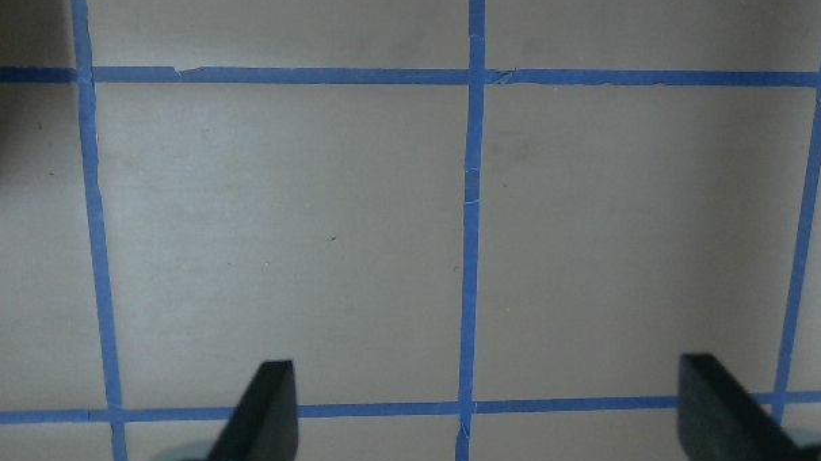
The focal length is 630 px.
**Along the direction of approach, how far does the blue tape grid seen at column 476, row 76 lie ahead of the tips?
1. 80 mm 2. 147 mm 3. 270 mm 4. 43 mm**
3.

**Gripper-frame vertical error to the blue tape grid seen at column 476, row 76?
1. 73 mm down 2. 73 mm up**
2.

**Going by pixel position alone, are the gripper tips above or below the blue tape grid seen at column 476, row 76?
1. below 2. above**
1.

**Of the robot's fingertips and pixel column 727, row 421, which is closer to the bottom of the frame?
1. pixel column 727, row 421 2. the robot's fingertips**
1.

